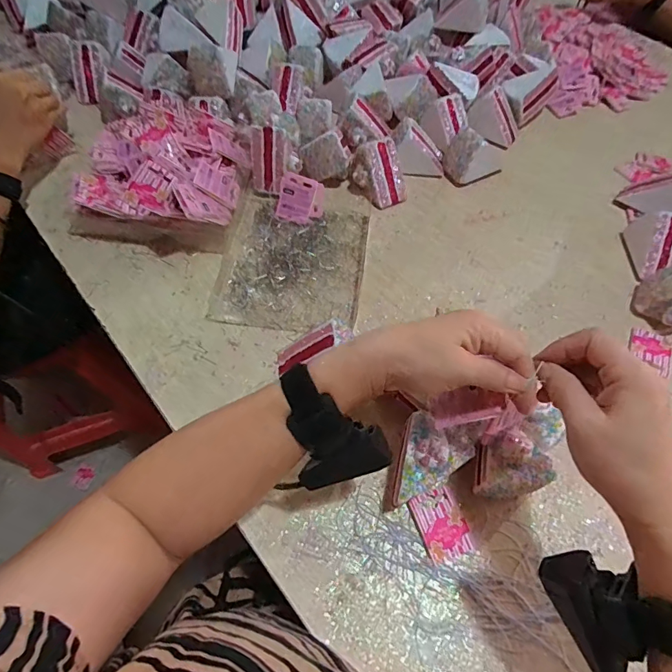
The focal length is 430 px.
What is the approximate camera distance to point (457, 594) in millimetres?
375

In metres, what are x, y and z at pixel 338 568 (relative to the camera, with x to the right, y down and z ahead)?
(0.003, 0.210, 0.384)

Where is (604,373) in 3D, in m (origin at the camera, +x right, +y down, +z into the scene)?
(0.170, 0.024, 0.269)

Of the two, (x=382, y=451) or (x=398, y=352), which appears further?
(x=382, y=451)

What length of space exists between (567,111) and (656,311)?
0.427 metres

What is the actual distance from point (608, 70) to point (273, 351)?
801mm

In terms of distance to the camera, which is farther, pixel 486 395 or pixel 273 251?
pixel 273 251

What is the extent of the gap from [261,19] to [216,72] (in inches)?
7.65

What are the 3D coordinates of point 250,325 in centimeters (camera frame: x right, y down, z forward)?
(-10.1, -1.3, 50.5)

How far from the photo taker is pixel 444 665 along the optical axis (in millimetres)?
353

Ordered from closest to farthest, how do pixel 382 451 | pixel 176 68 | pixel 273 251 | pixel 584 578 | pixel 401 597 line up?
1. pixel 584 578
2. pixel 382 451
3. pixel 401 597
4. pixel 273 251
5. pixel 176 68

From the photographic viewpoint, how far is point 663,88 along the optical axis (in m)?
0.781

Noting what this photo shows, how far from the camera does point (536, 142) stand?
2.277 feet

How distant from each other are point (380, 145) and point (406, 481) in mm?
443

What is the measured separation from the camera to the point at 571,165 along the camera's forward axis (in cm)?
67.2

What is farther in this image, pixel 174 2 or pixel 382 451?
pixel 174 2

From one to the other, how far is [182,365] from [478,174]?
49.3 centimetres

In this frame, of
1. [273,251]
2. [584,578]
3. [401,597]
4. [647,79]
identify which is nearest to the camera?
[584,578]

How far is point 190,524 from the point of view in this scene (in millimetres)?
279

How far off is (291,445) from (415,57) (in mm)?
692

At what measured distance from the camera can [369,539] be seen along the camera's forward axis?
396 mm

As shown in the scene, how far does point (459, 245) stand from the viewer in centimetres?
58.0

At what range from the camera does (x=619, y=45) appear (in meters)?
0.796
